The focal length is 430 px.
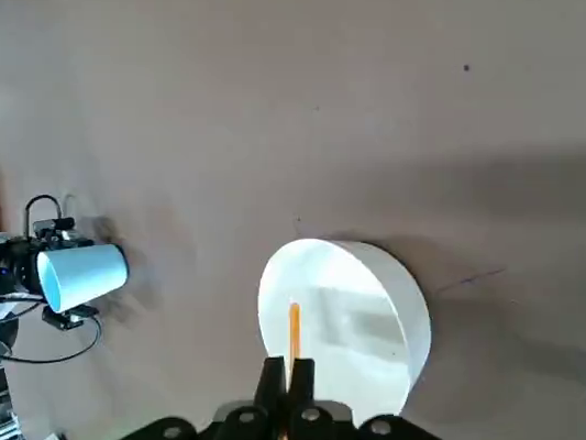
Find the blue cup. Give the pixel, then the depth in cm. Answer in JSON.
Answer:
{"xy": [80, 276], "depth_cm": 50.3}

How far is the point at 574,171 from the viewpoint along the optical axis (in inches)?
7.22

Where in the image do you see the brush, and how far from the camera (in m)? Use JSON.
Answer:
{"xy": [295, 337], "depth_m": 0.197}

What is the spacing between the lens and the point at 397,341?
26.1cm

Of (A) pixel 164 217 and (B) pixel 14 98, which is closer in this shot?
(A) pixel 164 217

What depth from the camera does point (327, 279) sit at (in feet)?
0.932

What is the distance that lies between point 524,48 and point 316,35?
13.1cm

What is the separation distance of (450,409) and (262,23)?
0.939 feet

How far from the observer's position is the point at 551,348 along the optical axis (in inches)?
7.96

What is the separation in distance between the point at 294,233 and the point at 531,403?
185mm

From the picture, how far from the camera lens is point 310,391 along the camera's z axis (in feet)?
0.405

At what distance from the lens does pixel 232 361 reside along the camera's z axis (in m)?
0.413

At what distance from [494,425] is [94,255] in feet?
1.540

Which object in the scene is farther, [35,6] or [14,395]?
[14,395]

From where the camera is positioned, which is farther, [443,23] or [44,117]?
[44,117]

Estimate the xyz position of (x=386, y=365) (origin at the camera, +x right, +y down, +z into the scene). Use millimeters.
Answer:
(60, 94, 269)

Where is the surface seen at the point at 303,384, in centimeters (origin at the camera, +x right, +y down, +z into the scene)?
(0.3, 4.9, 12.7)

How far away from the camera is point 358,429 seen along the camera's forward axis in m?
0.108

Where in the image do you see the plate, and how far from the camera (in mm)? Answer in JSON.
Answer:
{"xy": [343, 325], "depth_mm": 291}

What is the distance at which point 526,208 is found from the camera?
201 mm
